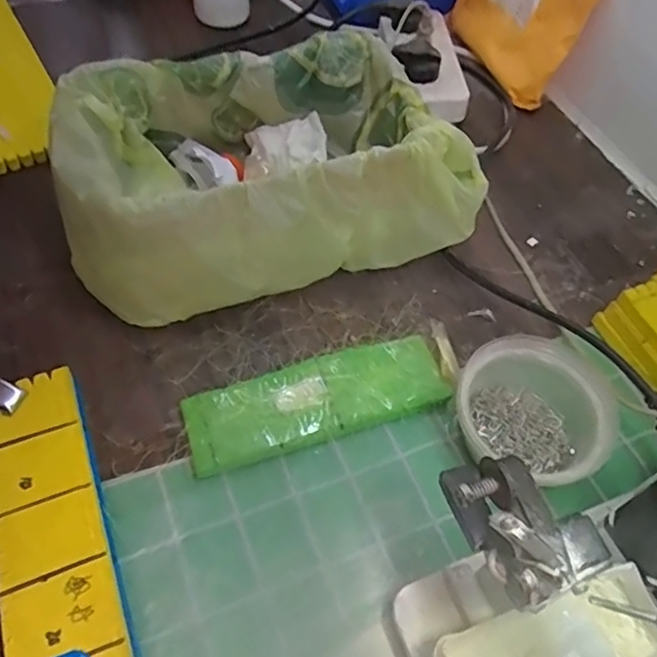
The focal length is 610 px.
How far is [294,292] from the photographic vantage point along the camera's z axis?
1.527 ft

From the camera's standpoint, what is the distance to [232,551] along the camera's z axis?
0.366 metres

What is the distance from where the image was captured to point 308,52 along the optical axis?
0.471m

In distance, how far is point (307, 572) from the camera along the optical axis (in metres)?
0.362

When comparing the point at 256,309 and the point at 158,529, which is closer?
the point at 158,529

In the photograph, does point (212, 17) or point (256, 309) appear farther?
point (212, 17)

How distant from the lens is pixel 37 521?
0.345m

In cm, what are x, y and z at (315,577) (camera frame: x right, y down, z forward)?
(-0.8, 14.8, 36.1)

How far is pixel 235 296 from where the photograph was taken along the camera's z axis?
434 mm

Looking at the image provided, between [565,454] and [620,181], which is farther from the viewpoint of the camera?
[620,181]

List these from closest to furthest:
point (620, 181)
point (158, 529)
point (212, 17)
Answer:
point (158, 529) → point (620, 181) → point (212, 17)

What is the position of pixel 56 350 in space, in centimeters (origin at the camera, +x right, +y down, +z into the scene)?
(-20.0, 1.6, 44.8)

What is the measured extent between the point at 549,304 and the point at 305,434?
0.236m

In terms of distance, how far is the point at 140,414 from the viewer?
412 millimetres

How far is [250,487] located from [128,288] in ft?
0.533

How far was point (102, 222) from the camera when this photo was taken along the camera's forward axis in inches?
15.46

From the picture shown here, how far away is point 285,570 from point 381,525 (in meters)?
0.066

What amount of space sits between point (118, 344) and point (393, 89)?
0.282 m

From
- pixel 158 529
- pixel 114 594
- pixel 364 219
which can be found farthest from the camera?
pixel 364 219

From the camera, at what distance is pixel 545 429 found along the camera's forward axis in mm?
407

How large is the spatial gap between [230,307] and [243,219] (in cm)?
8.5

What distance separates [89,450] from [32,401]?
0.049 m

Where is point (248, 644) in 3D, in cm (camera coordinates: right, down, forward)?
(-4.4, 17.6, 33.8)
